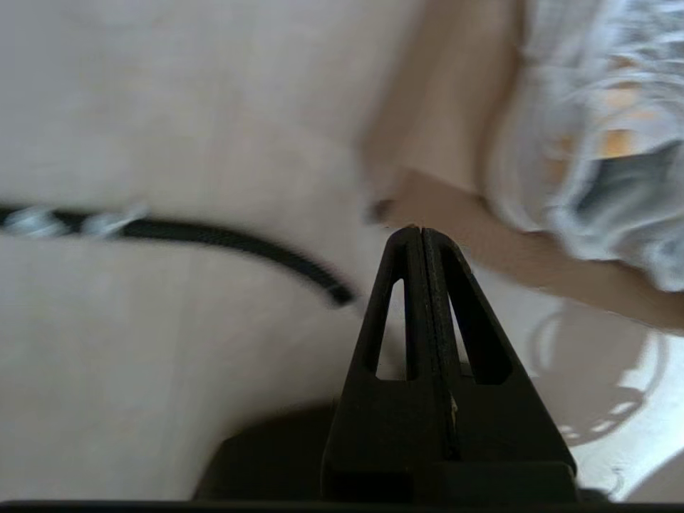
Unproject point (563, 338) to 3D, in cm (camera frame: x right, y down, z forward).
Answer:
(26.1, 9.7, 52.2)

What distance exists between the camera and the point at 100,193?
0.403m

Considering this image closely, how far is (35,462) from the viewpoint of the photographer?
611 millimetres

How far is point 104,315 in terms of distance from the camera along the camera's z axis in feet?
1.581

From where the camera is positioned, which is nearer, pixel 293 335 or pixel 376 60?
pixel 376 60

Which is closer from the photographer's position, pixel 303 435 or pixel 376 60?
pixel 376 60

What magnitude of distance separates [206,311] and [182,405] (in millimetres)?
153

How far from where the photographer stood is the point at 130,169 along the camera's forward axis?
39.1cm

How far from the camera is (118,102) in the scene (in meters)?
0.359

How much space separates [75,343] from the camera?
0.502 meters

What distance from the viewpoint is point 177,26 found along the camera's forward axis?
32.8cm

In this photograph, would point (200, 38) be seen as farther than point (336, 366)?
No

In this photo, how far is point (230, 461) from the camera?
554 millimetres

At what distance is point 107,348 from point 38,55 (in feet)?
0.962

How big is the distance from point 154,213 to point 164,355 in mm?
179

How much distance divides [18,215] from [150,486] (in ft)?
1.402

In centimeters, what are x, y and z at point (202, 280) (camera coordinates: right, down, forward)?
(-13.4, 2.3, 46.1)
